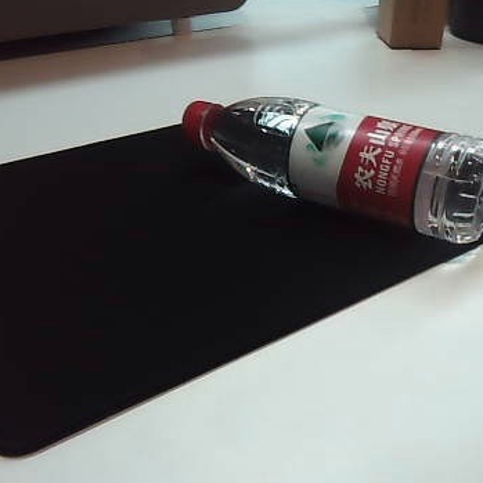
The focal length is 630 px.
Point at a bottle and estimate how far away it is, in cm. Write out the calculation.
Location: (425, 179)
Edge pixels: (329, 204), (349, 113)
Span in the image = √((349 − 329)² + (204 − 113)²) = 93 px
Physical span ≈ 5.8 cm
Depth = focal length × physical span / span in the image = 630 × 5.8 / 93 = 39.3 cm
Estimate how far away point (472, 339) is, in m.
0.326
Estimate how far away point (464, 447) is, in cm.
26.8
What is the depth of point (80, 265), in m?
0.360
